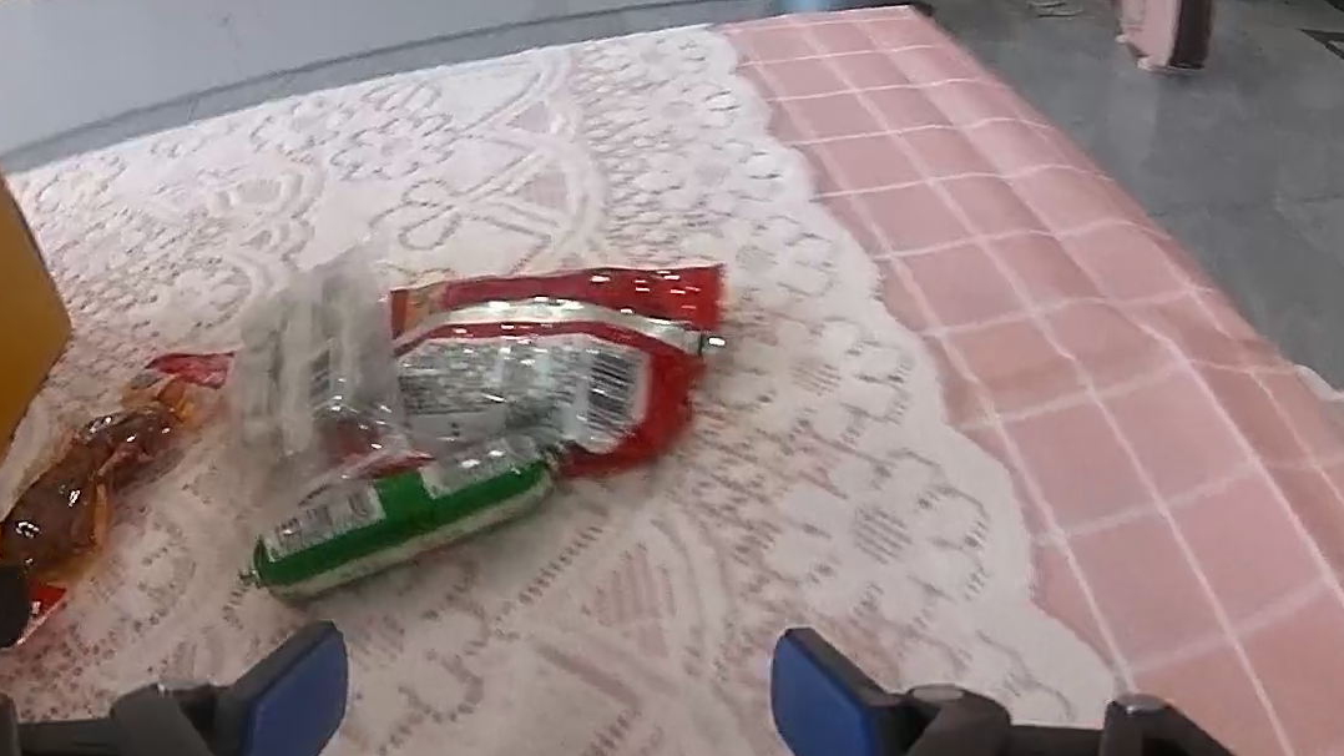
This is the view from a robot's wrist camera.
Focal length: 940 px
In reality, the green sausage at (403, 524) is 25 mm wide.
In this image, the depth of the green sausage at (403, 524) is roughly 245 mm.
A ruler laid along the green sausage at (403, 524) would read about 88 mm.
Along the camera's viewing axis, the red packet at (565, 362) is 272 mm out.
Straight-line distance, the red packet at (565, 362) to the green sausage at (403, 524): 67 mm.
